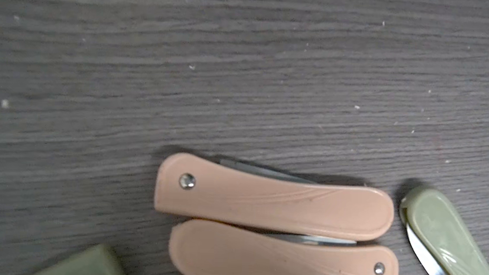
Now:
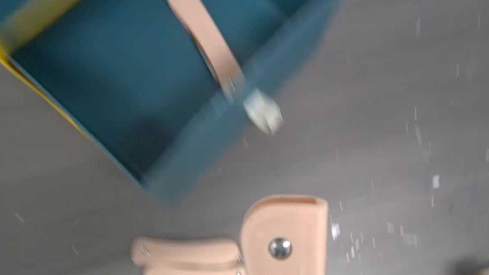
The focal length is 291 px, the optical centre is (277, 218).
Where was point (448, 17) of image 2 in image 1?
out of view
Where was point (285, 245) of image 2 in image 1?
moved
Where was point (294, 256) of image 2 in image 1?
moved
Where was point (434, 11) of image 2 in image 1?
out of view
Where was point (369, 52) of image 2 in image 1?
out of view
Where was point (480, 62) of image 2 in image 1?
out of view
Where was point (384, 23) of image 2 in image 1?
out of view
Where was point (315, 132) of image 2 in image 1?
out of view
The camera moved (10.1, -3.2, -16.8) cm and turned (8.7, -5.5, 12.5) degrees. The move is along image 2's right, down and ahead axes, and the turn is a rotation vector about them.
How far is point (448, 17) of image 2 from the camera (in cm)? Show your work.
Same point in image 1: out of view, so can't triangulate
Estimated depth ≈ 39.5 cm
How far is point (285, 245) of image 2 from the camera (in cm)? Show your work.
Same point in image 1: it moved, so can't triangulate
Estimated depth ≈ 7.3 cm
